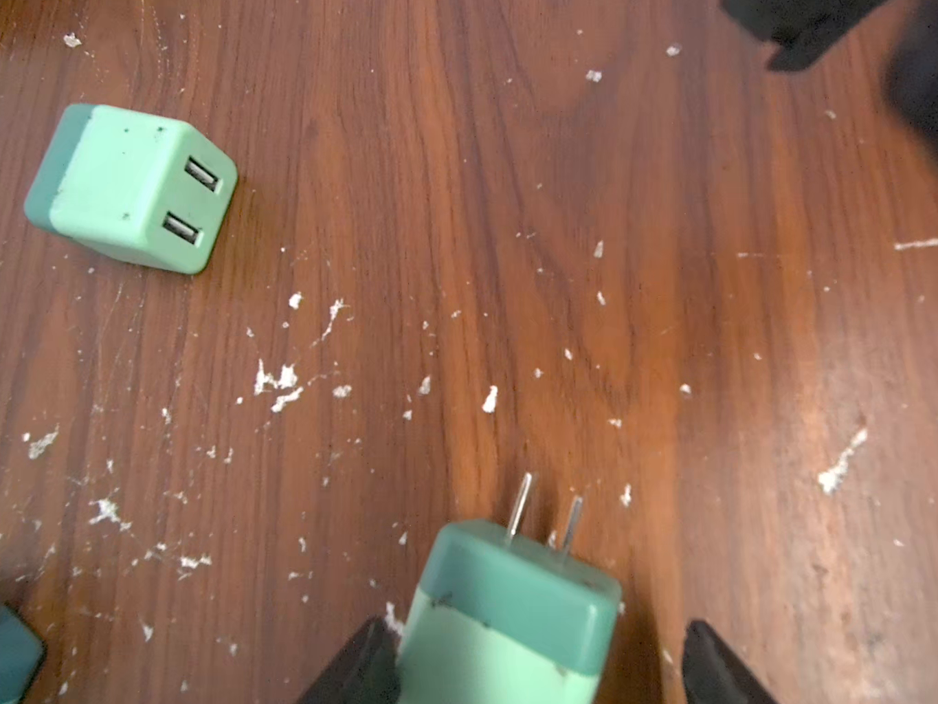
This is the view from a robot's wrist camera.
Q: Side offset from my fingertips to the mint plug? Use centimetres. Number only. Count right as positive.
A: -0.5
